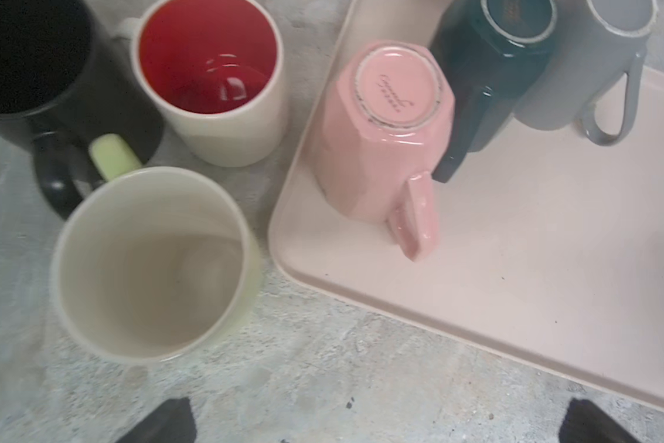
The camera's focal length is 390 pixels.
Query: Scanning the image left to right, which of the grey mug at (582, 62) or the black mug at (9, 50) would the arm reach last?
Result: The grey mug
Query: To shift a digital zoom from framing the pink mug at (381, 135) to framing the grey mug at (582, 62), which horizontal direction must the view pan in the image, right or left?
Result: Right
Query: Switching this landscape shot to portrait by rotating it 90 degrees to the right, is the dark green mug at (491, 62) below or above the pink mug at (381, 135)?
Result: Below
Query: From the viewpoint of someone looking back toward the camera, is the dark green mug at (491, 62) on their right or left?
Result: Left
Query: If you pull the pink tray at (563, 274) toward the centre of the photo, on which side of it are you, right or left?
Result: Left
